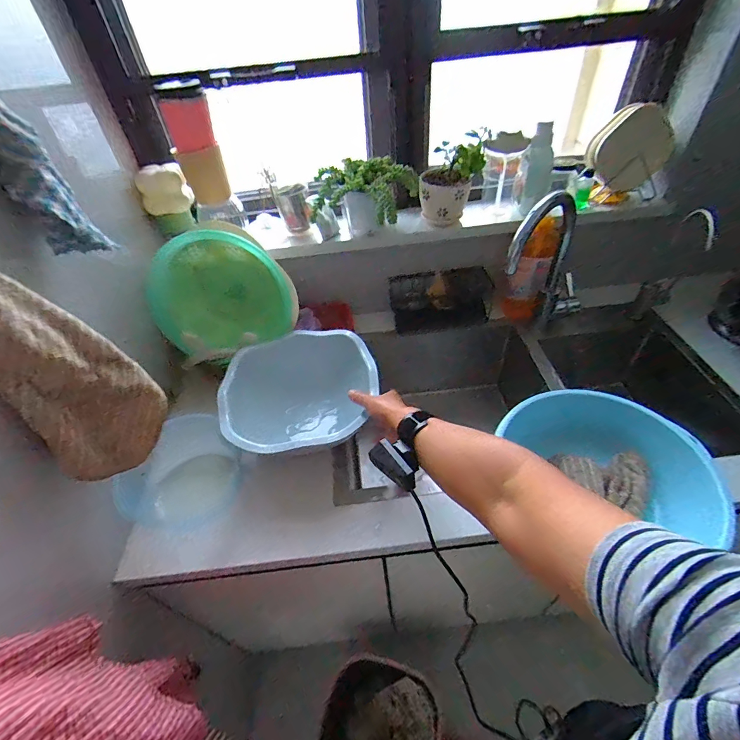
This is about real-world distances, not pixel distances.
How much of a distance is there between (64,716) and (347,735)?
765mm

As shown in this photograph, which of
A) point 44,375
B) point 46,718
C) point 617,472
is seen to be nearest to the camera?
point 46,718

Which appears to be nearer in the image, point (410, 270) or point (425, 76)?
point (425, 76)

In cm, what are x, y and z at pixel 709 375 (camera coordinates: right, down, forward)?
(67.5, 1.1, 77.5)

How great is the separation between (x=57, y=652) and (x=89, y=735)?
11.9cm

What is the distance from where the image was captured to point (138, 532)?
0.604 meters

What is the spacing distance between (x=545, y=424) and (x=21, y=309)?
2.475 feet

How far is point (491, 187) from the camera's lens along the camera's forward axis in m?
0.813

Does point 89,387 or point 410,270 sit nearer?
point 89,387

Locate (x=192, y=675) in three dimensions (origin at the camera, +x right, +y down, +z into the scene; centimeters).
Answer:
(-29.7, 51.0, 65.0)

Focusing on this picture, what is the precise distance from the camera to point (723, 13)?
62.6cm

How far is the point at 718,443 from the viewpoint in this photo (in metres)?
0.767

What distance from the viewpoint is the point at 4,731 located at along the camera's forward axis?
303mm

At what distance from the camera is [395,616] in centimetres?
87.7

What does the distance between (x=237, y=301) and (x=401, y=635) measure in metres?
0.828

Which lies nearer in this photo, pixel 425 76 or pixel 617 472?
pixel 617 472

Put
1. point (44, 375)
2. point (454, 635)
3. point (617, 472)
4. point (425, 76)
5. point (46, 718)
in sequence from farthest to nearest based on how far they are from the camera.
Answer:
1. point (454, 635)
2. point (425, 76)
3. point (617, 472)
4. point (44, 375)
5. point (46, 718)

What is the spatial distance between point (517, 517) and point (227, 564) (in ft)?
1.612

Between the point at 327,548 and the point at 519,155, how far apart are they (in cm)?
81.2

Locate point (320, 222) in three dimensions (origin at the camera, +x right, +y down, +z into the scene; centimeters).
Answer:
(-10.3, -30.6, 80.6)

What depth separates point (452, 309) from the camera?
945 mm

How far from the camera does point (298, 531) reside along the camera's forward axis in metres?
0.658

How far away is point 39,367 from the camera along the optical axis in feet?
1.431
